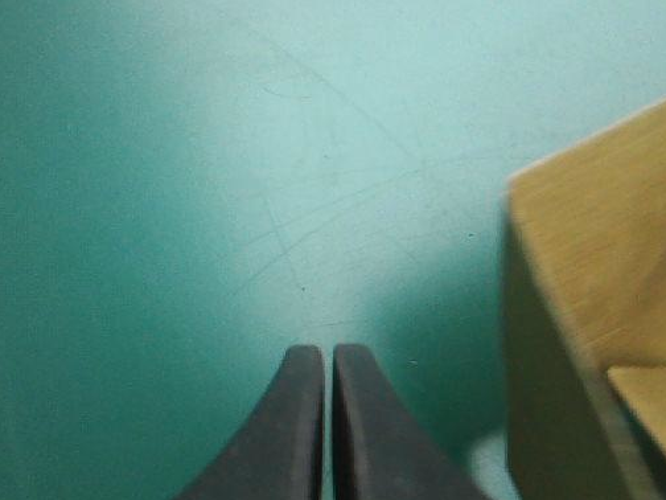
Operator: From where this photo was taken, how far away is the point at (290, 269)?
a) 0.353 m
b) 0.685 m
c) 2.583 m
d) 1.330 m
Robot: a)
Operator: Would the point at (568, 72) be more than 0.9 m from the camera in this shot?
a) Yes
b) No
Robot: b)
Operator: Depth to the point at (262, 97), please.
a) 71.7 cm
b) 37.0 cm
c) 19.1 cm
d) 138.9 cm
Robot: b)
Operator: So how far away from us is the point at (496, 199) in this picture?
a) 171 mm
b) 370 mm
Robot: b)
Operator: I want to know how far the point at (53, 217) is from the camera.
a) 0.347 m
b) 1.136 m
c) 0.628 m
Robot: a)
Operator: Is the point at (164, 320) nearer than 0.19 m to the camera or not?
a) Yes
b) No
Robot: b)
